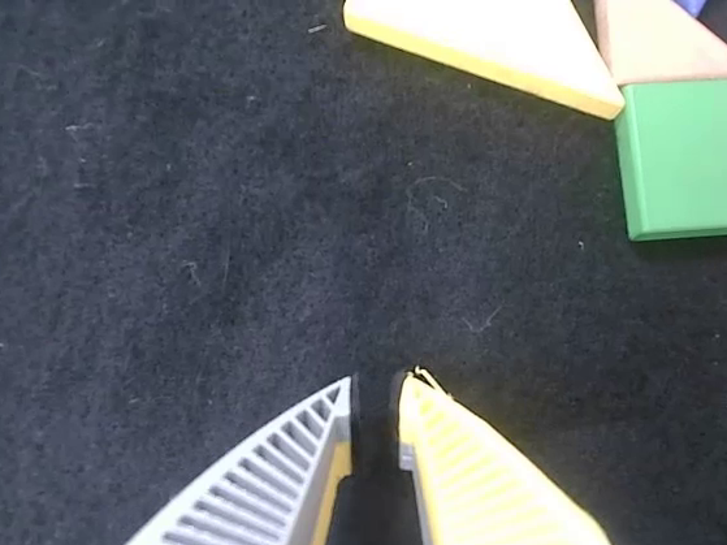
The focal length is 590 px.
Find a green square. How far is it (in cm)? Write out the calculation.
Location: (704, 163)
Endpoints: (699, 81), (710, 234)
Apparent size = √((710 − 699)² + (234 − 81)²) = 153 px
Real size ≈ 3.6 cm
Distance from the camera = focal length × real size / apparent size = 590 × 3.6 / 153 = 13.9 cm
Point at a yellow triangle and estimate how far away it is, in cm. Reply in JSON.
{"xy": [533, 46], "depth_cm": 13.8}
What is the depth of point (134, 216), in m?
0.141
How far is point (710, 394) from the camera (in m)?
0.137
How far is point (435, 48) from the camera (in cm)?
14.1
